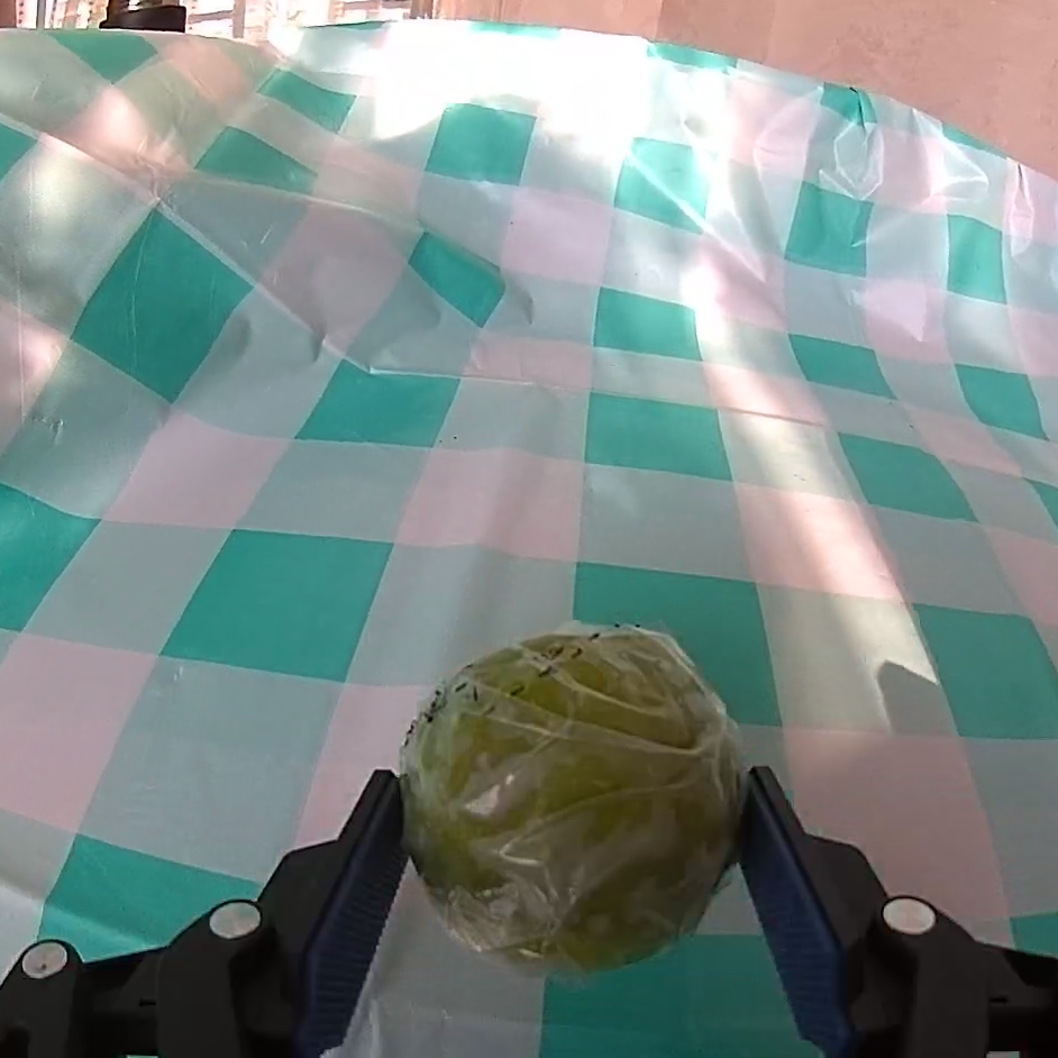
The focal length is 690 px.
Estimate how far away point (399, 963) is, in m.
0.121
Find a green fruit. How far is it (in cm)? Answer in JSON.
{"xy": [575, 768], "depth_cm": 9.1}
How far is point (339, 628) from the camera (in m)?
0.181
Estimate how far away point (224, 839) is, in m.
0.133
